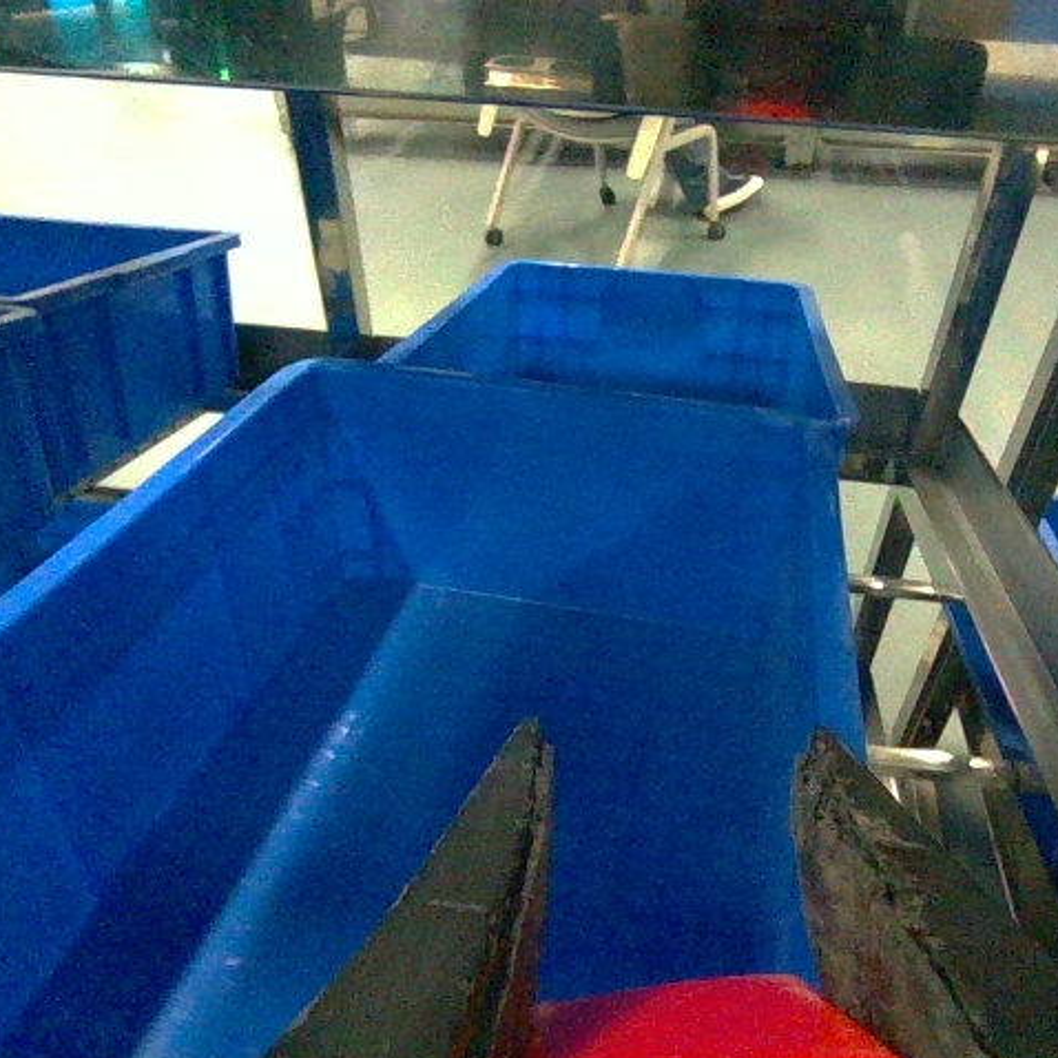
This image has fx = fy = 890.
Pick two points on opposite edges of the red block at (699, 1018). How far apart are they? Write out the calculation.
True size: about 3.0 cm
Opposite edges: (534, 1018), (851, 1018)
Apparent size = 851 - 534 = 317 px
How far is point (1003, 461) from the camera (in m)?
0.94
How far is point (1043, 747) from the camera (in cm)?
57.0
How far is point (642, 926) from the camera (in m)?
0.41
